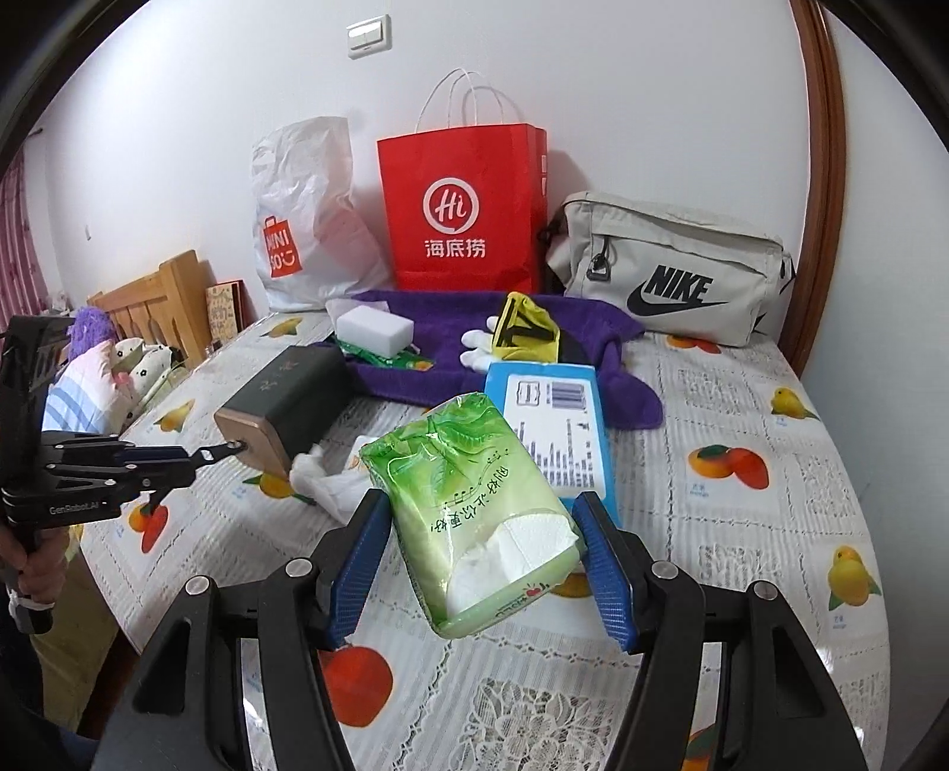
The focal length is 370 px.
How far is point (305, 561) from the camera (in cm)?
7.5
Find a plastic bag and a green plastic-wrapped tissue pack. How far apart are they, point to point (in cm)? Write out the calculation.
Plastic bag: at (318, 252), depth ~ 48.4 cm
Green plastic-wrapped tissue pack: at (489, 539), depth ~ 9.8 cm
Offset across the image ~ 36.8 cm
Depth offset = 48.4 - 9.8 = 38.6 cm
Total distance = sqrt(offset across the image**2 + depth offset**2) = sqrt(36.8**2 + 38.6**2) = 53.3 cm
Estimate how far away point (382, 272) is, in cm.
57.2
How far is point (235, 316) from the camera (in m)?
0.811
